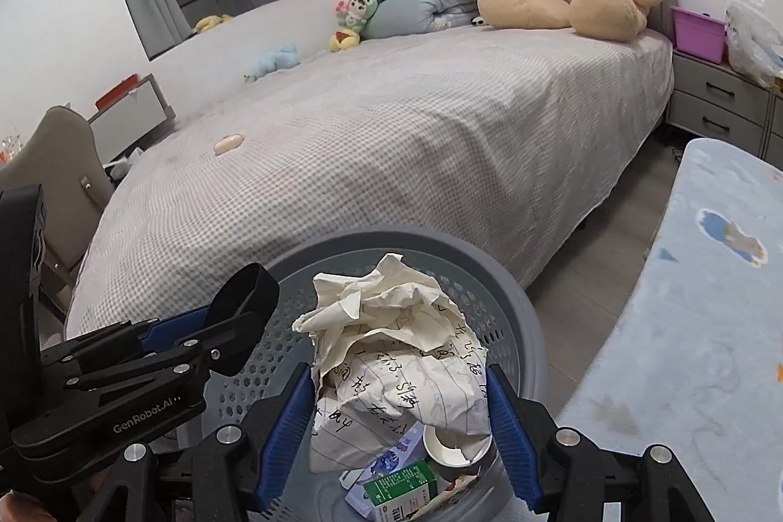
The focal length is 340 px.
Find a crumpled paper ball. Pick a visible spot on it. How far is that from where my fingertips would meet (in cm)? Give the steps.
Where the fingertips would meet: at (401, 377), depth ≈ 12.9 cm
Crumpled paper ball: at (399, 356), depth ≈ 10.8 cm
Ahead = object depth - fingertip depth = 10.8 - 12.9 = -2.1 cm
Right of the fingertips ≈ -0.1 cm
Down from the fingertips ≈ -1.3 cm
Straight-line distance = sqrt(ahead^2 + right^2 + down^2) = sqrt((-2.1)^2 + (-0.1)^2 + (-1.3)^2) = 2.5 cm
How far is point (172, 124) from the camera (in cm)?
109.7
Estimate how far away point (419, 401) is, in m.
0.098
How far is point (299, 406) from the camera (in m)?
0.096
